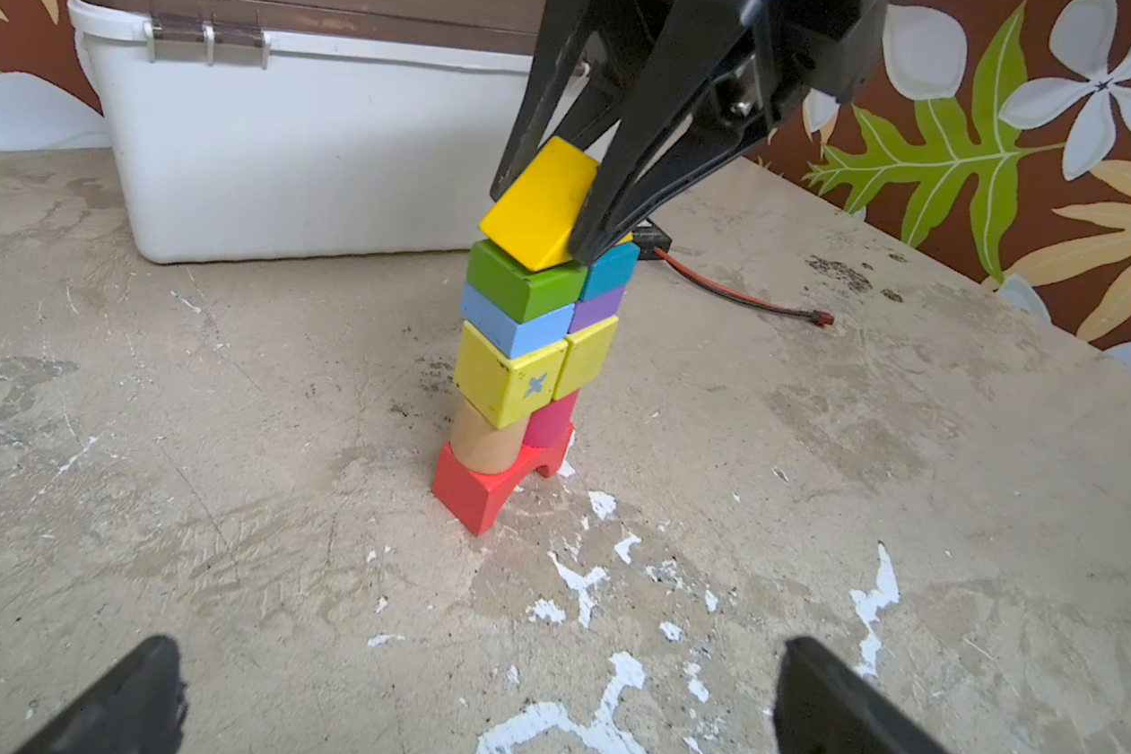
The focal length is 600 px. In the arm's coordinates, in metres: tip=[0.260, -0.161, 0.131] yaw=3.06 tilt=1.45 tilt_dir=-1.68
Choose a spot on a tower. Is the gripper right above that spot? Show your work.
Tower: pixel (529, 368)
Going straight down, the gripper lands: below the picture
Offset right in the picture ≈ 0.028 m
Offset up in the picture ≈ 0.125 m
Picture right, in the arm's axes = (cos(yaw), sin(yaw)) = (cos(3.06), sin(3.06)) = (-0.997, 0.082)
Picture up, in the arm's axes = (-sin(yaw), cos(yaw)) = (-0.082, -0.997)
Move = offset right * picture right + offset up * picture up = 0.028 * (-0.997, 0.082) + 0.125 * (-0.082, -0.997) = (-0.038, -0.122) m
New position = tip + move = (0.260, -0.161) + (-0.038, -0.122) = (0.222, -0.283) m
Distance to move = sqrt((-0.038)^2 + (-0.122)^2) = 0.128 m
Lined up (within 0.02 m)? 0.128 >= 0.02, so no
